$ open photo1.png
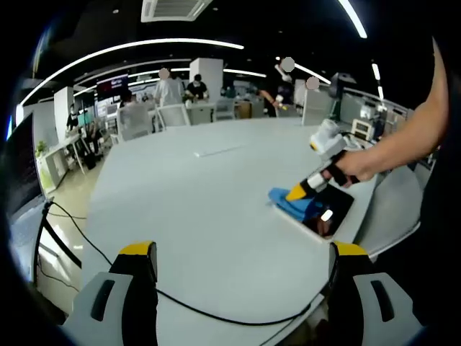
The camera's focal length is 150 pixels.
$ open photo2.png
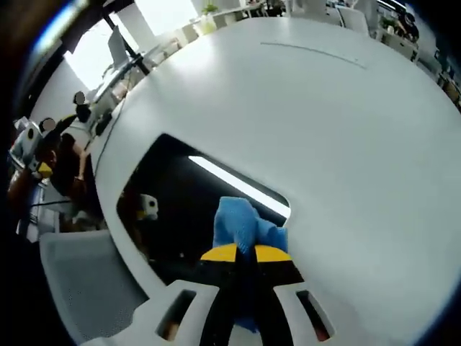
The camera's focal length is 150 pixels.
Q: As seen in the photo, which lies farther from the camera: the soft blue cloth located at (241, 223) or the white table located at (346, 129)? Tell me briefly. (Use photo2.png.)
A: The white table.
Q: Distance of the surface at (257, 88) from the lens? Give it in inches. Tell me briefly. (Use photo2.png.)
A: Depth: 8.5 inches.
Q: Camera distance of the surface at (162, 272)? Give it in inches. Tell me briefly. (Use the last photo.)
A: It's 5.4 inches away.
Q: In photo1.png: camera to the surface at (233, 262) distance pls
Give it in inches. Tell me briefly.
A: It's 9.3 inches away.
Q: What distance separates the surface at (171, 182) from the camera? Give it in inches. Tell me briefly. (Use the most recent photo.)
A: About 7.0 inches.
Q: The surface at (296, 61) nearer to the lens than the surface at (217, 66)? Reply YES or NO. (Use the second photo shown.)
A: YES
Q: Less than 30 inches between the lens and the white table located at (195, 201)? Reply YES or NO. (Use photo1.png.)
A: YES
